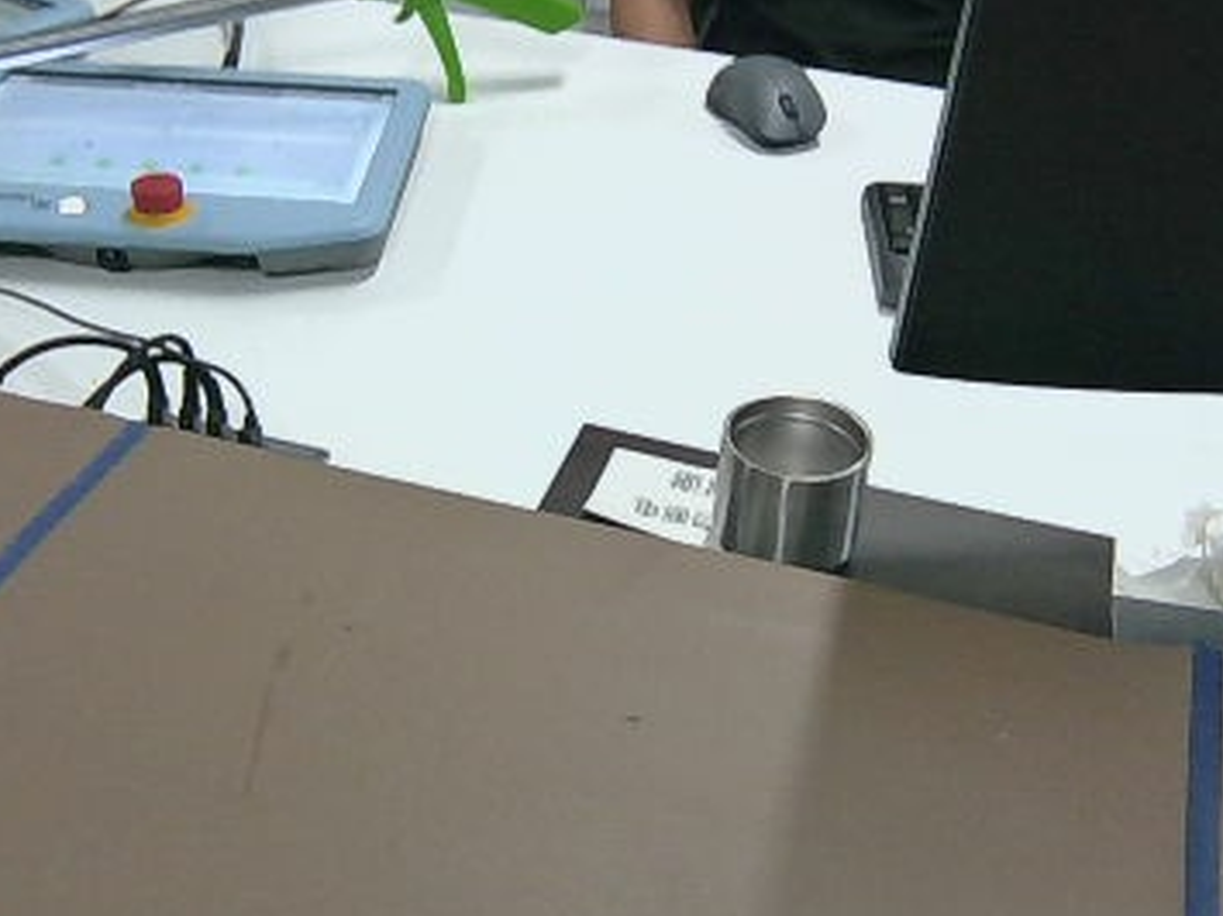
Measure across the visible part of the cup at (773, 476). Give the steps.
Real size: about 5.4 cm
Edge pixels: (716, 465), (862, 493)
Apparent size = sqrt((862 - 716)^2 + (493 - 465)^2) = 149 px
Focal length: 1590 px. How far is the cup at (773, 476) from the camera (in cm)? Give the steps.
Depth = focal length * real size / apparent size = 1590 * 5.4 / 149 = 57.6 cm
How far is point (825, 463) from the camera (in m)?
0.60
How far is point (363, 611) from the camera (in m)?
0.53
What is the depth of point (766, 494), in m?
0.58
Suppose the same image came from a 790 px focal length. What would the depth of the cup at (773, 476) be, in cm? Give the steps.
Depth = focal length * real size / apparent size = 790 * 5.4 / 149 = 28.6 cm
